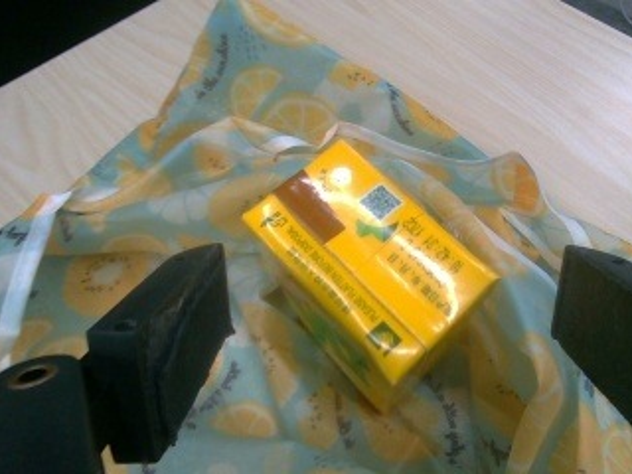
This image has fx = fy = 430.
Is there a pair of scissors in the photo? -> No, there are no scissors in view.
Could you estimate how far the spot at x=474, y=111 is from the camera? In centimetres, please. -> It's roughly 26.9 cm from the lens.
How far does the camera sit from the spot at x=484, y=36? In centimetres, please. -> It's roughly 29.7 cm from the lens.
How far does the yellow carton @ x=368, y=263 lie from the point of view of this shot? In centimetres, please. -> 11.8 cm from the camera.
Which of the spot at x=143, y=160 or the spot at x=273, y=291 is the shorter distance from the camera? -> Pretty sure it's the spot at x=273, y=291.
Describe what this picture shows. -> A yellow carton sits on crumpled blue-green fabric with a citrus print, on a light wood-look table, between two dark gripper fingers.
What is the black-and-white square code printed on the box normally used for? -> Scanning to get information.
